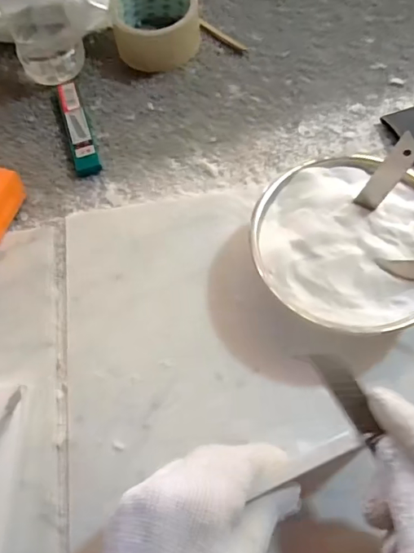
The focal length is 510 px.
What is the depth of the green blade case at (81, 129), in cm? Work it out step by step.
Edges: (64, 84), (90, 175)
Real size ~ 9.4 cm
Apparent size = sqrt((90 - 64)**2 + (175 - 84)**2) = 95 px
Distance = focal length * real size / apparent size = 510 * 9.4 / 95 = 50.5 cm
